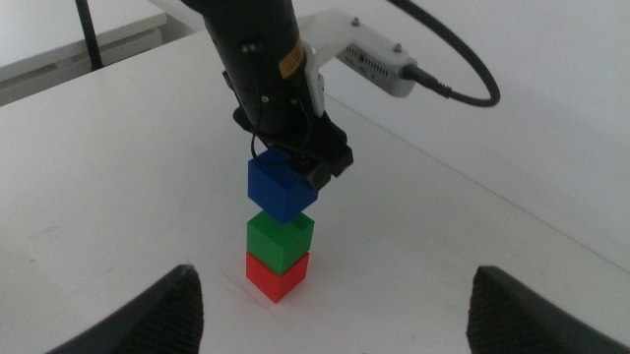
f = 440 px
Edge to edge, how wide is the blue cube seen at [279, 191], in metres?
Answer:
Roughly 0.064 m.
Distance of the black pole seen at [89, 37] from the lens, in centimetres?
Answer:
Depth: 77.3 cm.
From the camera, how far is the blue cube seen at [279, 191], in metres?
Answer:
I'd say 0.396 m.
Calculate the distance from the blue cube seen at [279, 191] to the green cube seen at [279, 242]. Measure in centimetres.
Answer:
Straight line: 6.7 cm.
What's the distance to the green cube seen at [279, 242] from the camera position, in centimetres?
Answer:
Around 43.8 cm.
